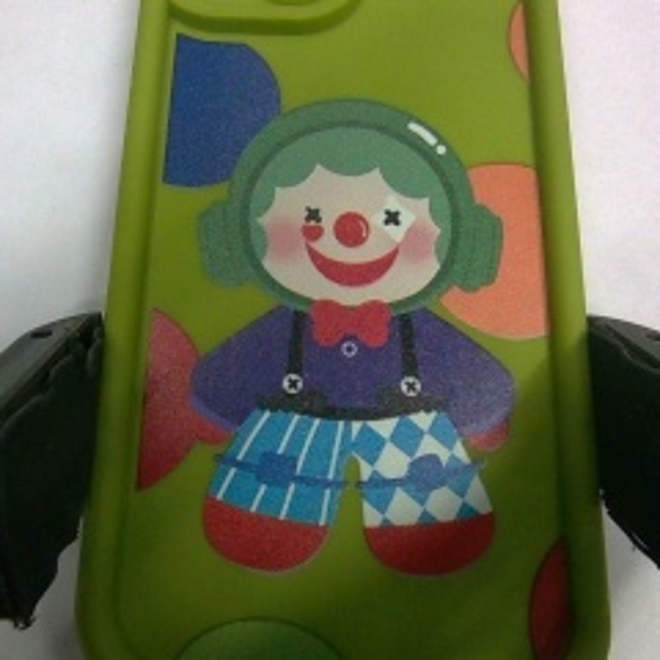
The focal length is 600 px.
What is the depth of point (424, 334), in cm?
8.5
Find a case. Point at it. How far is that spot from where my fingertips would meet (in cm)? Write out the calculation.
Where the fingertips would meet: pixel (334, 370), depth ≈ 11.4 cm
Case: pixel (345, 499), depth ≈ 8.0 cm
Ahead = object depth - fingertip depth = 8.0 - 11.4 = -3.4 cm
Right of the fingertips ≈ -0.1 cm
Down from the fingertips ≈ 1.5 cm
Distance = sqrt(ahead^2 + right^2 + down^2) = sqrt((-3.4)^2 + (-0.1)^2 + 1.5^2) = 3.7 cm
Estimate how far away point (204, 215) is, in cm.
9.0
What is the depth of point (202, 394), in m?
0.084
